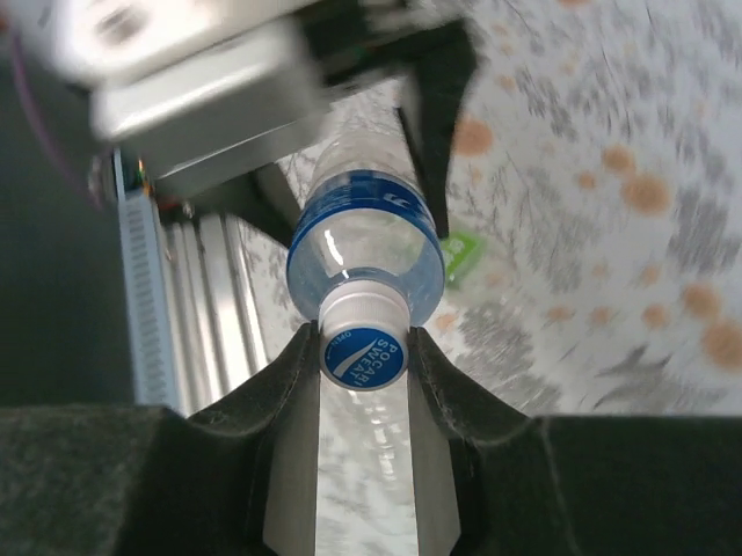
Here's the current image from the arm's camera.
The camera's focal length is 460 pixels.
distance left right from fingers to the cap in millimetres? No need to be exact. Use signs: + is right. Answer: -1
